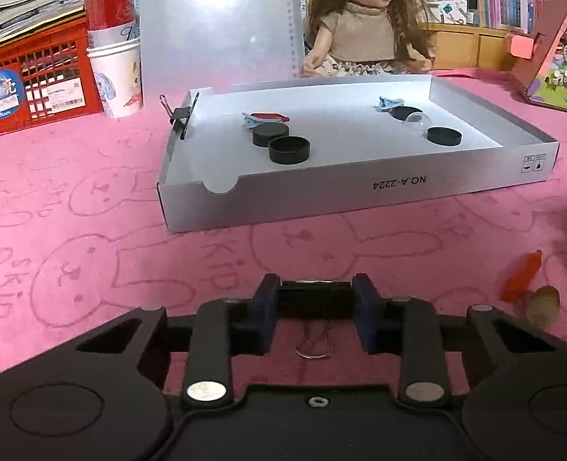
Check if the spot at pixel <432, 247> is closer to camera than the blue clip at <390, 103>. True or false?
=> true
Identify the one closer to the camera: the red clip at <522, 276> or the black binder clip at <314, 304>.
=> The black binder clip is the nearer one.
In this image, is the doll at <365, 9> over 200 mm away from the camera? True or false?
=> true
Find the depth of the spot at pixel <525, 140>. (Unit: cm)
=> Estimated at 27.5 cm.
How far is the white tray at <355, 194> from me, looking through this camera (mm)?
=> The camera is 228 mm from the white tray at <355, 194>.
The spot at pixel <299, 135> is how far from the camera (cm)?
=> Maybe 33.6 cm.
